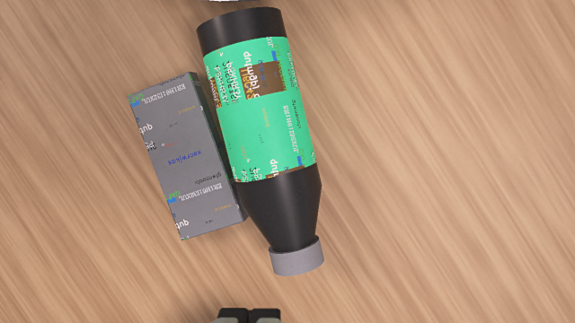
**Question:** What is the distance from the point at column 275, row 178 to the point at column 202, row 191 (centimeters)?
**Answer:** Approx. 6 cm.

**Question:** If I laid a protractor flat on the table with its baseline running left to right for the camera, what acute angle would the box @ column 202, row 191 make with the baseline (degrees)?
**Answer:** Approx. 71°.

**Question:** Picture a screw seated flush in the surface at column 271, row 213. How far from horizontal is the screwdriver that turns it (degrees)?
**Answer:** Approx. 68°.

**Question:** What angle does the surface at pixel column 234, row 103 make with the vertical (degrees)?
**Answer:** Approx. 72°.

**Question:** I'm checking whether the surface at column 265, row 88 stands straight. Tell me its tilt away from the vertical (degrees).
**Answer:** Approx. 66°.

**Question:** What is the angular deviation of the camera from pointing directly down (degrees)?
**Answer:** Approx. 12°.

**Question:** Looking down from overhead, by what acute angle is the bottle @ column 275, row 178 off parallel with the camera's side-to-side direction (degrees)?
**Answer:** Approx. 76°.

